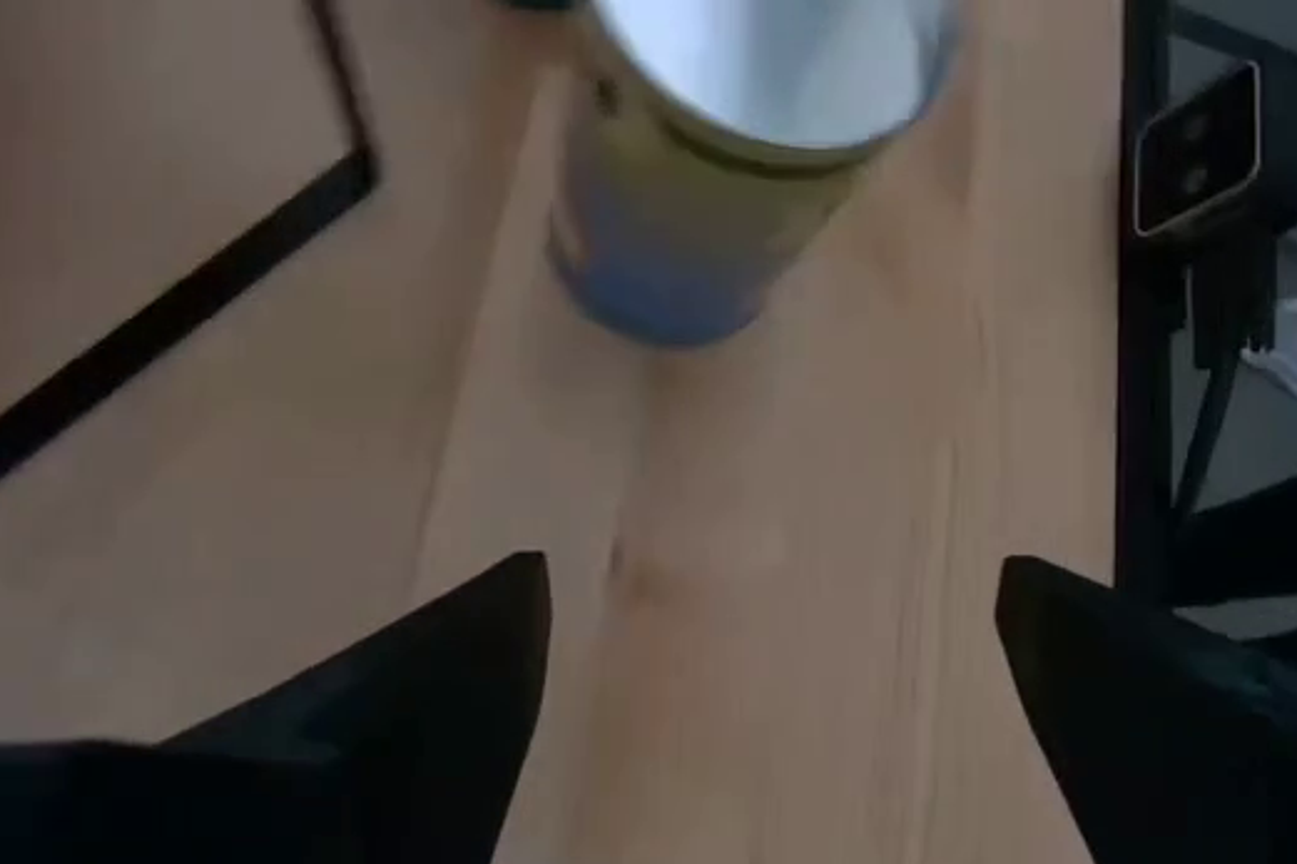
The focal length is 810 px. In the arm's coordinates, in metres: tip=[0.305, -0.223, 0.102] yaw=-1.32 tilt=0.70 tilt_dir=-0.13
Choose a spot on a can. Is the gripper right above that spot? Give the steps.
Can: pixel (748, 150)
Going straight down, the gripper lands at: (630, 645)
Offset right in the image: about -0.002 m
Offset up in the image: about 0.078 m
Image right, in the arm's axes = (cos(yaw), sin(yaw)) = (cos(-1.32), sin(-1.32)) = (0.248, -0.969)
Image up, in the arm's axes = (-sin(yaw), cos(yaw)) = (0.969, 0.248)
Move = offset right * image right + offset up * image up = -0.002 * (0.248, -0.969) + 0.078 * (0.969, 0.248) = (0.075, 0.021) m
Goal = tip + move = (0.305, -0.223) + (0.075, 0.021) = (0.380, -0.202) m
Length of the move = sqrt(0.075^2 + 0.021^2) = 0.078 m
Lined up (within 0.02 m)? 0.078 >= 0.02, so no
